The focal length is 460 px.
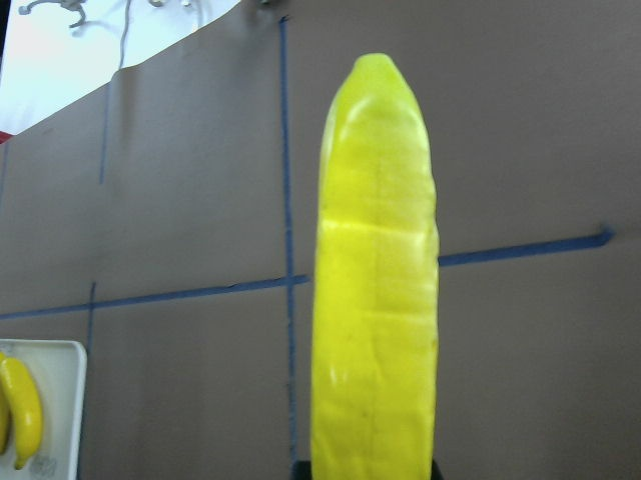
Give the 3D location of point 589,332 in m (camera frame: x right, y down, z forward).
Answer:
(0.202, 0.071, 0.349)

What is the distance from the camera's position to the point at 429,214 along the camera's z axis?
0.382 feet

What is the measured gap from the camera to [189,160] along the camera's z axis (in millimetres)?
659

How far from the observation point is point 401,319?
109 mm

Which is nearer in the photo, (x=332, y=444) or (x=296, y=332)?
(x=332, y=444)

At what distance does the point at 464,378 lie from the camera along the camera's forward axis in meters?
0.394

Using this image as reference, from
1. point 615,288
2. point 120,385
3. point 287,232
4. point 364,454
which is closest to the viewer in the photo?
point 364,454

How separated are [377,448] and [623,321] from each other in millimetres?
312

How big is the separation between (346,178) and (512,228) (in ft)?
1.043

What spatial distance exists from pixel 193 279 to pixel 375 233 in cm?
53.3

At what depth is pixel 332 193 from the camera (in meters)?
0.118

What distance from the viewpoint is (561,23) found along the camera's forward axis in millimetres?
401

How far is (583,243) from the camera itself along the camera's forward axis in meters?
0.362

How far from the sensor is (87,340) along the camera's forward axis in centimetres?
72.5

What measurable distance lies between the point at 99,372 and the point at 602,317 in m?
0.660

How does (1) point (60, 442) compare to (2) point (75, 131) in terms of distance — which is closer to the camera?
(1) point (60, 442)

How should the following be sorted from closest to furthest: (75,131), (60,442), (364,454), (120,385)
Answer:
(364,454) < (120,385) < (60,442) < (75,131)

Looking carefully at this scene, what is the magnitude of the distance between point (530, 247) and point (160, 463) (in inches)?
20.02

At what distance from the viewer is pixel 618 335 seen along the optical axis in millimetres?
338

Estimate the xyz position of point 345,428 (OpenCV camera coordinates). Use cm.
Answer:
(0.5, 4.4, 10.8)

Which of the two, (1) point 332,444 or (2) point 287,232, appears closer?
(1) point 332,444

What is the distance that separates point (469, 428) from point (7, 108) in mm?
1458

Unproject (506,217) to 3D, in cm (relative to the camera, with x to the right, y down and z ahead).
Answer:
(15.9, -1.8, 39.8)
